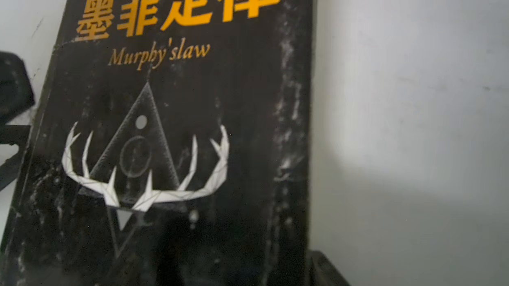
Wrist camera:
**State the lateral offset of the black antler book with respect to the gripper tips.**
Left 4 cm.

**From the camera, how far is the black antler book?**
12 cm.

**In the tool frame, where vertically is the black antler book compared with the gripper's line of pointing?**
Up 1 cm.

